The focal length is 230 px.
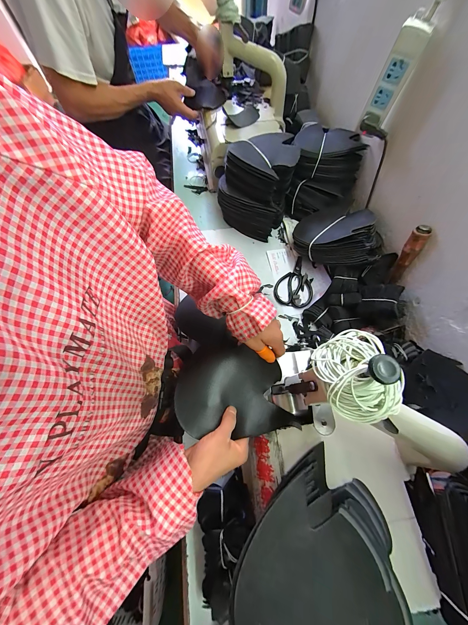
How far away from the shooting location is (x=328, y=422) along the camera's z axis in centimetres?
35.9

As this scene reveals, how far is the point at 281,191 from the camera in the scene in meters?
0.61

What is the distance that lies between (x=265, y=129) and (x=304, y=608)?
944 mm

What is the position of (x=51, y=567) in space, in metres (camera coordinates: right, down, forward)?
(-0.180, 0.249, 0.222)

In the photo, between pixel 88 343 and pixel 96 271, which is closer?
pixel 88 343

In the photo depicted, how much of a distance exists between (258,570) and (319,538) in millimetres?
79

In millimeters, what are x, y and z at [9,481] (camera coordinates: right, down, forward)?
(-163, 122, 165)

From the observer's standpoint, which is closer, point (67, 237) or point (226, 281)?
point (67, 237)

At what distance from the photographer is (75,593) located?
0.21 meters

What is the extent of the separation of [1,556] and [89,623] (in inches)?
4.86

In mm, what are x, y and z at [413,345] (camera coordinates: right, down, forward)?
(409, 74, 508)

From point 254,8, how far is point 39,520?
104.06 inches

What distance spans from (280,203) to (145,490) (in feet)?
2.18

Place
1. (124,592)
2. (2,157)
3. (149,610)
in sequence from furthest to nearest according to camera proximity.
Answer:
1. (149,610)
2. (124,592)
3. (2,157)

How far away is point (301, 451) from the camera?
0.34 m

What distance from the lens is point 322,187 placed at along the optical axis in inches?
24.20

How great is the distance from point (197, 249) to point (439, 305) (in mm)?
482

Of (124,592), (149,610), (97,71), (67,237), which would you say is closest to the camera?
(67,237)

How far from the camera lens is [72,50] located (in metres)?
0.51

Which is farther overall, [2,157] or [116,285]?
[116,285]

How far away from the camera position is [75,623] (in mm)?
213

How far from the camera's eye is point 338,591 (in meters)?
0.25

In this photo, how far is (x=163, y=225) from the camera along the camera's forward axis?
1.055 ft
